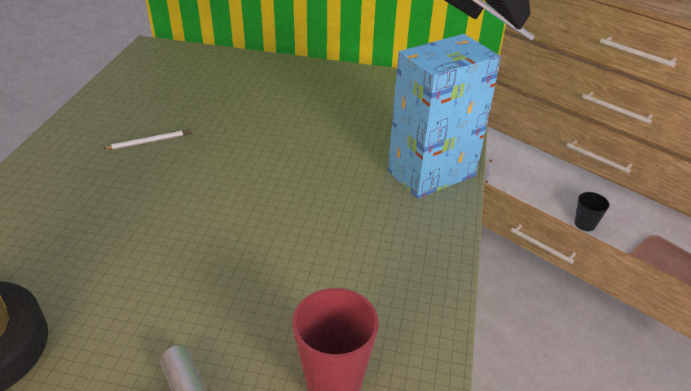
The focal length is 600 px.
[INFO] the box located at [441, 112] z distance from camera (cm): 67.2
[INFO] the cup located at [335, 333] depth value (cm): 53.9
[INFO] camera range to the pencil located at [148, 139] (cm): 81.4
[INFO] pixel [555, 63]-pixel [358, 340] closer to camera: pixel [358, 340]
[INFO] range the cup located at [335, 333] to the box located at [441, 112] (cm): 27.9
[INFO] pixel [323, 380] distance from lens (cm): 48.9
